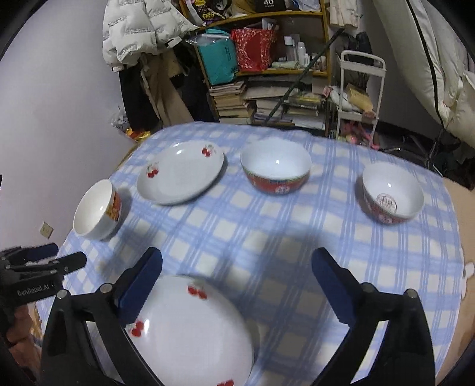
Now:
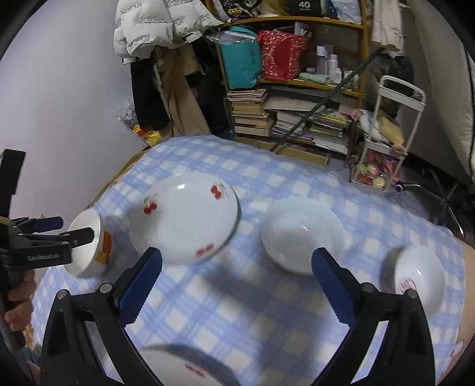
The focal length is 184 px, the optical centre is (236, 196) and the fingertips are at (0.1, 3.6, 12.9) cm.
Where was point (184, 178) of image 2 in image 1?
[180, 146]
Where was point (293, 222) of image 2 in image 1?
[268, 157]
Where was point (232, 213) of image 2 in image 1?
[220, 161]
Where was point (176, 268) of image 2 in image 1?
[177, 208]
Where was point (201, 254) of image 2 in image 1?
[197, 191]
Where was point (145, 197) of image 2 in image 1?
[148, 166]
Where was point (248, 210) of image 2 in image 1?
[233, 159]
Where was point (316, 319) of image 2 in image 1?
[302, 226]
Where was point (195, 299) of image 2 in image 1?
[195, 226]
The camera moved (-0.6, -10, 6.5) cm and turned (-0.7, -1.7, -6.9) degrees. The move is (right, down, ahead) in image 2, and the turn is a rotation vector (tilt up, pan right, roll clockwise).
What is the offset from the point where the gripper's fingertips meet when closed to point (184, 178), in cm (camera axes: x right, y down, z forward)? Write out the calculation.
In image 1: (180, 146)
Lens distortion: too large to triangulate
Estimated depth ≈ 34.8 cm
Right of the camera ≈ -10.2 cm
Down from the camera ≈ -3.7 cm
From the fingertips = (right, down, depth) - fingertips = (-10.2, -3.7, 34.8) - (0.1, 3.6, 12.9) = (-10.3, -7.3, 21.9) cm
Would the fingertips close on that exact spot? no
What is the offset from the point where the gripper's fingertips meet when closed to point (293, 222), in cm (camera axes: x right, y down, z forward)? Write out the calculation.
In image 1: (268, 157)
Lens distortion: small
Corrected for the turn = (268, 157) rotated by (0.7, 1.7, 6.9) degrees = (278, 159)
Parallax in y = 159 - 222 = -63 px
Pixels from centre = 159 - 196 = -37 px
Depth = (focal length · move down - pixels from centre · move ahead) / parallax = (184 · (-10) - (-37) · 6.5) / (-63) = (-1840 - (-240.5)) / (-63) = -1599.5 / (-63) = 25.4 cm
Right of the camera ≈ 8.1 cm
Down from the camera ≈ 3.7 cm
From the fingertips = (right, down, depth) - fingertips = (8.1, 3.7, 25.4) - (0.1, 3.6, 12.9) = (8.0, 0.1, 12.5) cm
Would the fingertips close on that exact spot? no
